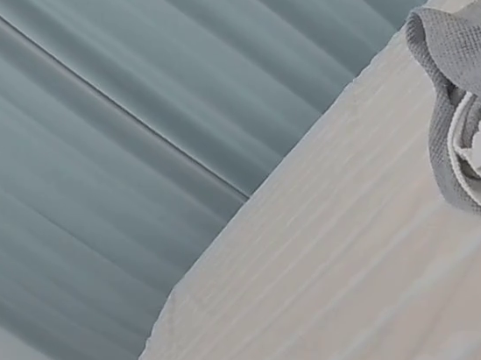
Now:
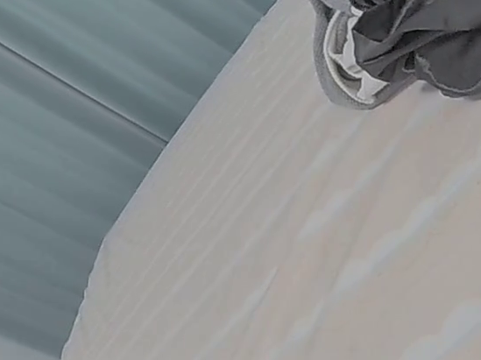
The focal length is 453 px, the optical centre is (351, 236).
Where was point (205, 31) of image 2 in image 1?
[297, 90]
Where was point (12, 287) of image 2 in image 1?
[79, 321]
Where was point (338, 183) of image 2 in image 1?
[457, 320]
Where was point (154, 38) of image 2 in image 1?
[243, 93]
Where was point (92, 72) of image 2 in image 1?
[178, 121]
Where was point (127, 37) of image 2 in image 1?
[216, 89]
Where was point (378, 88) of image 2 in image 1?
out of view
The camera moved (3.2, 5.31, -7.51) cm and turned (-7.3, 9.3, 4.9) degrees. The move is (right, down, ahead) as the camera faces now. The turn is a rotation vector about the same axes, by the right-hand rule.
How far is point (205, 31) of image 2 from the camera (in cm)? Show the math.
Same point in image 1: (297, 90)
Lens distortion: too large to triangulate
Depth by eye ≈ 140.0 cm
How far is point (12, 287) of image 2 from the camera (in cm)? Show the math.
Same point in image 1: (79, 321)
Lens distortion: too large to triangulate
Depth by eye ≈ 196.9 cm
